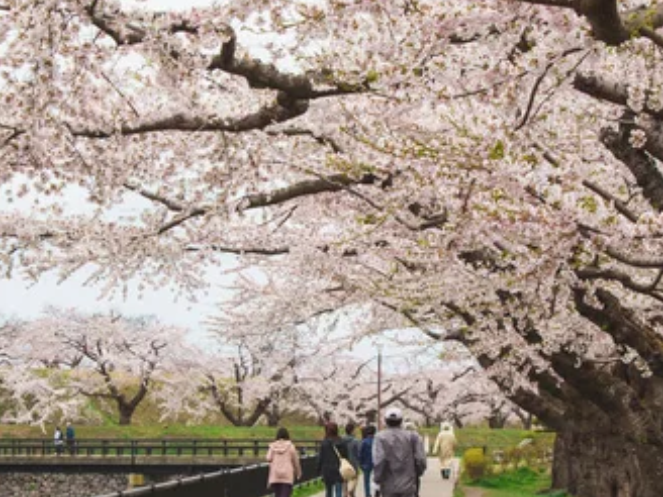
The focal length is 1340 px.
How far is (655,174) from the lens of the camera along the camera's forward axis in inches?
480

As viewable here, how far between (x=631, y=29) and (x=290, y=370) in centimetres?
6392

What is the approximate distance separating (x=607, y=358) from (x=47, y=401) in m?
55.2

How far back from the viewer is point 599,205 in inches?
466

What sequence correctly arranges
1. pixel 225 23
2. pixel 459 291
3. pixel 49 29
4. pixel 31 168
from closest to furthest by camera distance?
pixel 49 29 → pixel 225 23 → pixel 31 168 → pixel 459 291

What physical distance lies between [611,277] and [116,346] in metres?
60.0

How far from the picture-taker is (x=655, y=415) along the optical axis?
14.9m

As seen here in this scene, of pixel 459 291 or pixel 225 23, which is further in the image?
pixel 459 291

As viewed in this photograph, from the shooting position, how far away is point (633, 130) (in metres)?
11.9

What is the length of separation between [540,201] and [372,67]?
2186mm

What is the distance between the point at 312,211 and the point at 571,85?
8.52 m

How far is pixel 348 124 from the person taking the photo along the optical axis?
13.4 metres

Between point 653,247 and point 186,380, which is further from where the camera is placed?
point 186,380

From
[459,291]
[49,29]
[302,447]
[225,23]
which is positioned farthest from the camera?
[302,447]

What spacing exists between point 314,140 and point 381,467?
3.52 m

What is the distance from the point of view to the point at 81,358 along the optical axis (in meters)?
71.2

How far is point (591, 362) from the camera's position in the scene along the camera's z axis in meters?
17.7

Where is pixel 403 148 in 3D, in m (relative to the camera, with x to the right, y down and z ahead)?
(0.62, -0.87, 11.74)

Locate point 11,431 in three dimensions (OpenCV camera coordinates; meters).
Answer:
(-17.01, 9.71, 70.40)

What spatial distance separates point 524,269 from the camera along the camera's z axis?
12.4m

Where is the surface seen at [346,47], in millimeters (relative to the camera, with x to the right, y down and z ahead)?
(127, -1720, 11550)

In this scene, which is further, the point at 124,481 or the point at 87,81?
the point at 124,481

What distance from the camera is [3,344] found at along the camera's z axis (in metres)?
72.1
